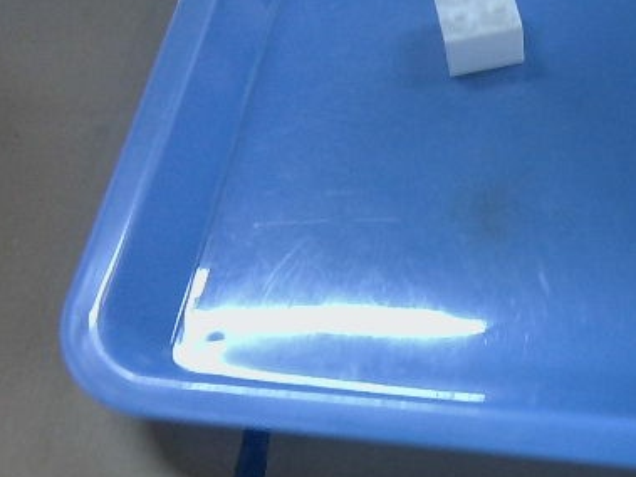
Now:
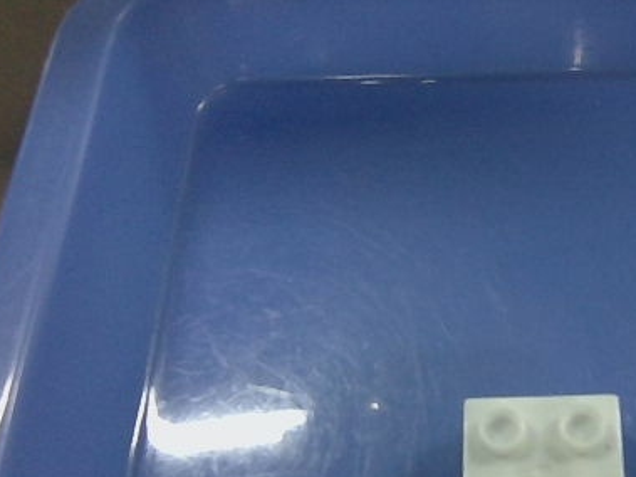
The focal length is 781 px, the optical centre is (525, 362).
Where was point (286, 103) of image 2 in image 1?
out of view
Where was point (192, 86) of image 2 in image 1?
out of view
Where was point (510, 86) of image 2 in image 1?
out of view
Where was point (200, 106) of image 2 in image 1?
out of view
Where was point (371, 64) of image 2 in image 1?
out of view
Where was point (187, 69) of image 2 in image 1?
out of view
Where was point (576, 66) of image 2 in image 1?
out of view
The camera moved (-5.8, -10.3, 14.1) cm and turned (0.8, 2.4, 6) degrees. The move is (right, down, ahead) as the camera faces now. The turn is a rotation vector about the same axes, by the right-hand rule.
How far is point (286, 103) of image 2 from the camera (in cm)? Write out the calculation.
Match in image 1: out of view, so can't triangulate
Depth ≈ 21.7 cm
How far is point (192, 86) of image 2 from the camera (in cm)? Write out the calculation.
Match in image 1: out of view, so can't triangulate
Depth ≈ 21.2 cm
